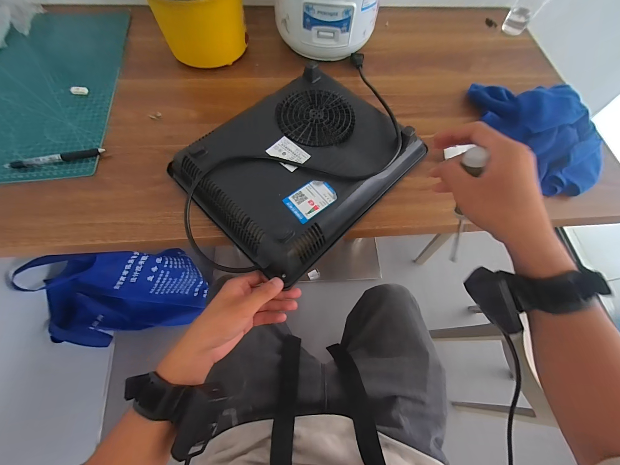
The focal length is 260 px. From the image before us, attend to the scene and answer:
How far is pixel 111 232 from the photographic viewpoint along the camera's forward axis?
0.375m

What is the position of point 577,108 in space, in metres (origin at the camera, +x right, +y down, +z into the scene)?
(0.455, -0.212, 0.446)

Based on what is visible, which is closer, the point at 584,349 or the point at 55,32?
the point at 584,349

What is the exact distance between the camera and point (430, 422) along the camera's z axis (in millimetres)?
416

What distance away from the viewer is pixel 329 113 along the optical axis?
1.389 ft

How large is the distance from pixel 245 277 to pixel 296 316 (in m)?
0.745

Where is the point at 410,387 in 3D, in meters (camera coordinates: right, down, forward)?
(0.170, 0.263, 0.443)

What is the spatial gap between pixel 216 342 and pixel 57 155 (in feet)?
1.339

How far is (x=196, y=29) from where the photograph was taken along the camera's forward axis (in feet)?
1.594

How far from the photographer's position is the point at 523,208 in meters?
0.234

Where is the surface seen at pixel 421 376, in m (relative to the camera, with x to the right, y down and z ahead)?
(0.196, 0.251, 0.458)

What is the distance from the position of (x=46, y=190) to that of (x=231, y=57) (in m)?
0.405

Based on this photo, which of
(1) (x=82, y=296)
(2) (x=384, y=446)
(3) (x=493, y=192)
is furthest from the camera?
(1) (x=82, y=296)

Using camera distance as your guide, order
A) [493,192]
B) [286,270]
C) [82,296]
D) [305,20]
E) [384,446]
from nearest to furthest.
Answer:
[493,192], [286,270], [384,446], [305,20], [82,296]

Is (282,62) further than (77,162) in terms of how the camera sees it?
Yes

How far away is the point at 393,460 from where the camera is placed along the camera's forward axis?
14.71 inches

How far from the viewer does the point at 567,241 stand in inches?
48.04

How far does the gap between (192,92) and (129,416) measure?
20.02 inches

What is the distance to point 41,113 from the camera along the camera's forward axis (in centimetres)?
46.2

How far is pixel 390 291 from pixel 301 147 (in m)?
0.406

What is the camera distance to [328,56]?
0.541 meters

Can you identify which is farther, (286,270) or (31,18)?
(31,18)

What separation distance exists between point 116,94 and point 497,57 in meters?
0.829
